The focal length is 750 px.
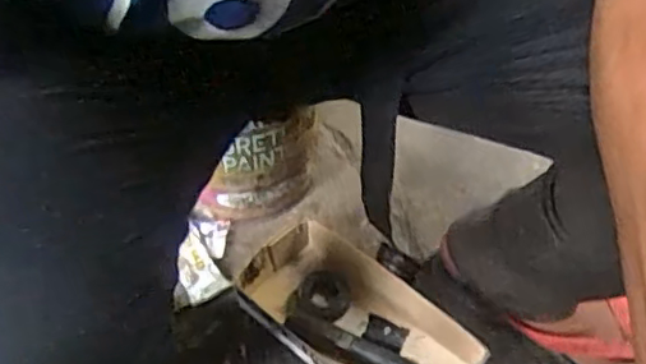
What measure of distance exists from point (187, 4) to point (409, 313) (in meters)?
0.454

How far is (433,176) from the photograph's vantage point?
82.8 cm

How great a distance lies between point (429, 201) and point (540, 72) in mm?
365

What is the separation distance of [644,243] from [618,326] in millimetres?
445

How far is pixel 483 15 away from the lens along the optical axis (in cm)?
46.3

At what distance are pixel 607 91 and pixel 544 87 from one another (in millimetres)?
168

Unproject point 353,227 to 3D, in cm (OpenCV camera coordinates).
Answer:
(3.3, 5.1, 79.2)

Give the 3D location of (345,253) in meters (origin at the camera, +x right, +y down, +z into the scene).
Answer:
(0.023, 0.072, 0.733)

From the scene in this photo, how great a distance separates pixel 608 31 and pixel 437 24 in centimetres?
17.2

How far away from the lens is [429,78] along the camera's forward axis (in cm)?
48.5

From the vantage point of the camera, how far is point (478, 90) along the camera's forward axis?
19.03 inches

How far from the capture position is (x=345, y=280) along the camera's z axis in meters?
0.732

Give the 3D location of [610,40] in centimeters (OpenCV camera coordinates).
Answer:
(11.7, -5.7, 30.5)

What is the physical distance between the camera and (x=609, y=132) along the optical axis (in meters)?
0.298

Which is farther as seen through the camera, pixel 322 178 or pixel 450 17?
pixel 322 178

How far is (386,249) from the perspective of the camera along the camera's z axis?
2.403 feet

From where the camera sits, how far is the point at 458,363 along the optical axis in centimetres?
69.8

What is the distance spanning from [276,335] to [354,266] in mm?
105

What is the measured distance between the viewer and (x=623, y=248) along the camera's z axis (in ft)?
0.936
